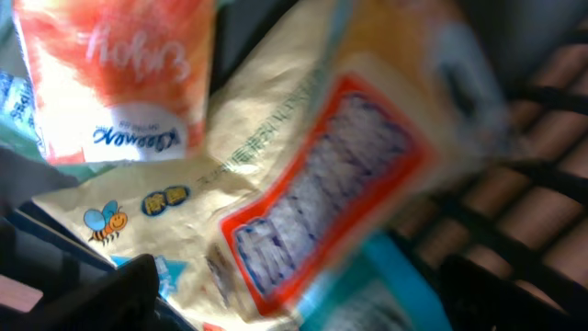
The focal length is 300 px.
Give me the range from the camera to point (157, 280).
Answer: About 9.5 centimetres
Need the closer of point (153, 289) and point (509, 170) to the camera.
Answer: Point (153, 289)
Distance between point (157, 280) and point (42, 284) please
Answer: About 12.6 centimetres
